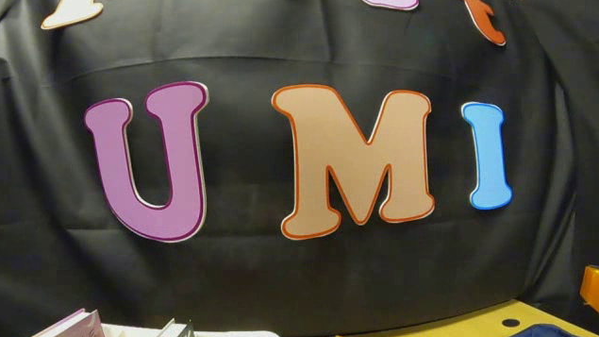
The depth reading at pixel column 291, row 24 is 60.3 centimetres.
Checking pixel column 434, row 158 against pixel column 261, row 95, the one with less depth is pixel column 261, row 95.
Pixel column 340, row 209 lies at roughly 58.6 centimetres from the camera.
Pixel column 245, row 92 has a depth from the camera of 55.4 centimetres.
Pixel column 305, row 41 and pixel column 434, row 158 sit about 40.6 centimetres from each other.
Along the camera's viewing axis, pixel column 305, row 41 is 59.9 centimetres out.
